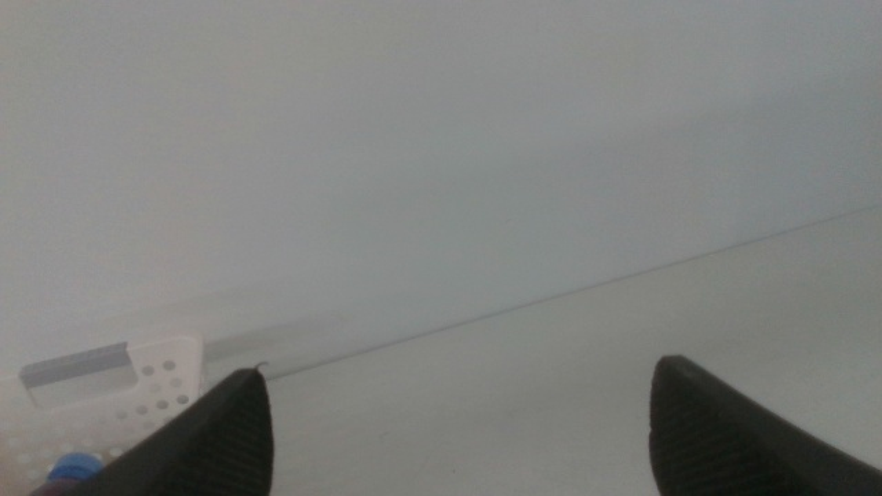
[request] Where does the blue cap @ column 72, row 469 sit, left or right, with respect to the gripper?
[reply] My answer: left.
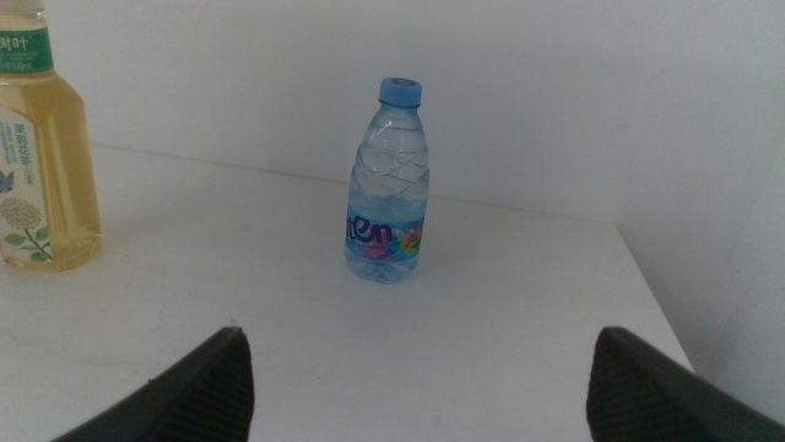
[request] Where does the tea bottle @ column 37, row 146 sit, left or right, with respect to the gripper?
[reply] My answer: left.
